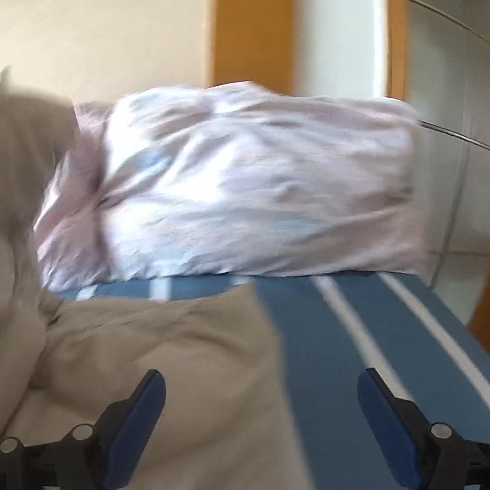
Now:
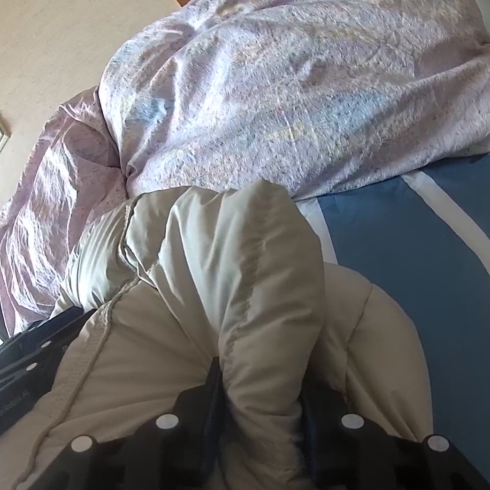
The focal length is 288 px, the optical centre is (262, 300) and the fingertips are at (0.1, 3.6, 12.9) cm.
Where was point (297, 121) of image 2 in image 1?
[260, 223]
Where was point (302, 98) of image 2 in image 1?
[271, 208]
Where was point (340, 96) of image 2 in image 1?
[296, 215]
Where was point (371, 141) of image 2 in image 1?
[302, 250]
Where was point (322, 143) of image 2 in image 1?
[270, 242]
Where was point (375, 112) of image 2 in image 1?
[313, 232]
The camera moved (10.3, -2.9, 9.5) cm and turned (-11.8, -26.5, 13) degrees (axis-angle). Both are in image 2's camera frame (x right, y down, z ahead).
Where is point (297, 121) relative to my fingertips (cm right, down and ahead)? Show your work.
Same point in image 1: (260, 223)
Lens distortion: too large to triangulate
Estimated depth ≈ 25.2 cm
Right of the camera ≈ 3.6 cm
Down from the camera ≈ -18.2 cm
From the fingertips = (right, down, depth) − fingertips = (3.6, -18.2, 25.2) − (0.1, 3.6, 12.9) = (3.5, -21.8, 12.3) cm
Between the fingers? no
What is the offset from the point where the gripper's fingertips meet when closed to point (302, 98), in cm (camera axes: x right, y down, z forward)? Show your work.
Same point in image 1: (271, 208)
Lens distortion: too large to triangulate
Estimated depth ≈ 23.2 cm
Right of the camera ≈ 4.0 cm
Down from the camera ≈ -19.9 cm
From the fingertips = (right, down, depth) − fingertips = (4.0, -19.9, 23.2) − (0.1, 3.6, 12.9) = (3.9, -23.5, 10.3) cm
Between the fingers? no
